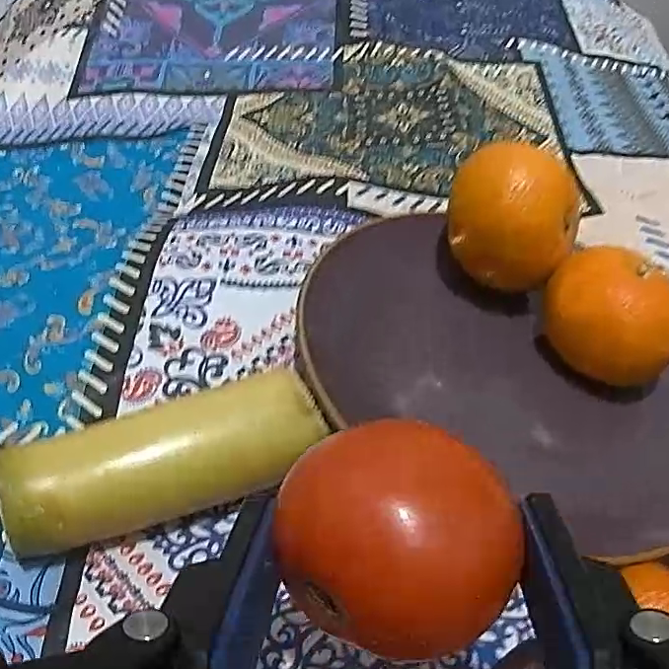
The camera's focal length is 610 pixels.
<question>Seen from the camera, does reaching the yellow cylinder near column 158, row 463 from its right put the hand between the orange-red tomato near column 395, row 538 and the yellow cylinder near column 158, row 463?</question>
<answer>yes</answer>
<question>If the arm picks up objects in order from the left of the image to the right, which does it grab first, the yellow cylinder near column 158, row 463 or the orange-red tomato near column 395, row 538?</question>
<answer>the yellow cylinder</answer>
<question>Would it be correct to say the orange-red tomato near column 395, row 538 sits farther from the lens than the yellow cylinder near column 158, row 463?</question>
<answer>no</answer>
<question>Compared with the yellow cylinder near column 158, row 463, does the orange-red tomato near column 395, row 538 need the focus ring turned more toward infinity?</question>
<answer>no</answer>
